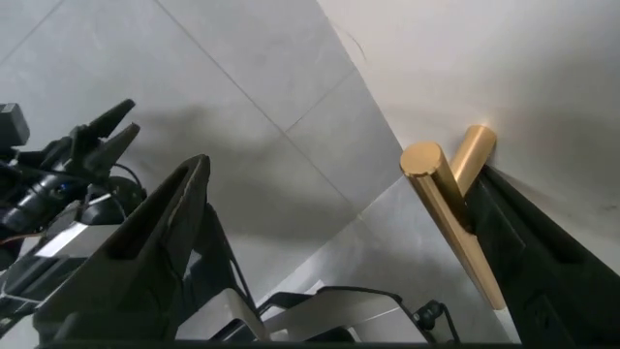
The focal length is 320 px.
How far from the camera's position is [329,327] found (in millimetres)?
710

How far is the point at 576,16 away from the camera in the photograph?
14.9 cm

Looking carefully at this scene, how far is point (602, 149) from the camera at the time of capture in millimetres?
187

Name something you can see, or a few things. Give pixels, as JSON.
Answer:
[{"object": "handle", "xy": [455, 218]}]

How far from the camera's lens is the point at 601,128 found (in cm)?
17.8

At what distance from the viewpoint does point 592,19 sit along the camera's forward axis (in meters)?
0.145

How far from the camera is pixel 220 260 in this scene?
2.096 ft
